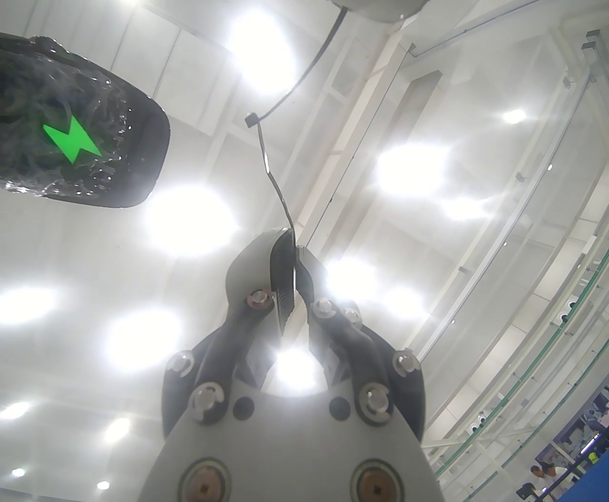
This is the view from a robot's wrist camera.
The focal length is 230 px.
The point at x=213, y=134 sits 361 centimetres from the camera.
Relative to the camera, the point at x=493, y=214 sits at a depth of 351 centimetres.
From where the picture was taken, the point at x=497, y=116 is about 363 centimetres away.
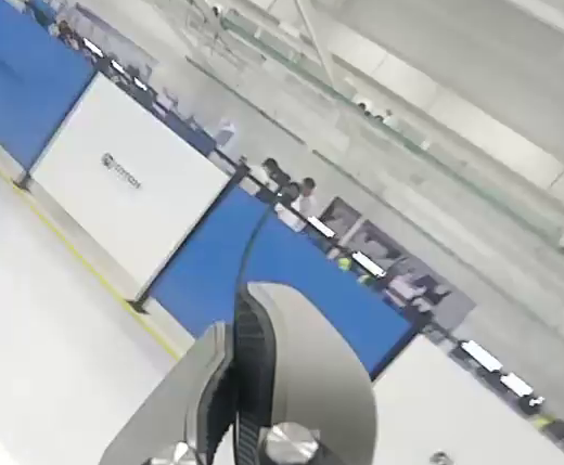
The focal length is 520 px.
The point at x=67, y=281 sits 292 centimetres from the camera.
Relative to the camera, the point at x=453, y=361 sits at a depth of 277 centimetres.
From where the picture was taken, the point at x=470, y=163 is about 549 centimetres away.
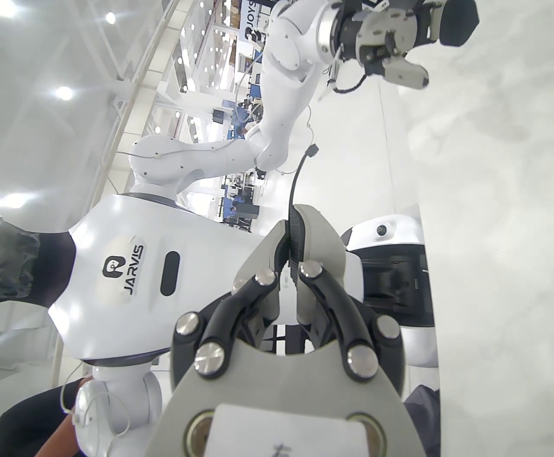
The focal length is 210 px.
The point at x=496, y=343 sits 23 centimetres from the camera.
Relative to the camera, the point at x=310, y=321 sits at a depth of 9 centimetres.
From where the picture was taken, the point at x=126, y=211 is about 34 centimetres away.
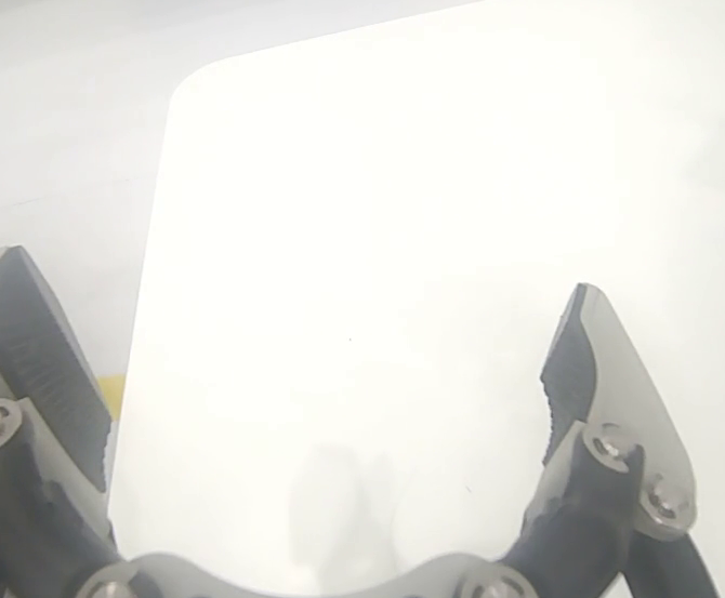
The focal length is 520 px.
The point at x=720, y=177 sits 30 centimetres from the camera.
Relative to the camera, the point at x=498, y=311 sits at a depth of 28 centimetres.
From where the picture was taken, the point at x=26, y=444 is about 8 centimetres away.
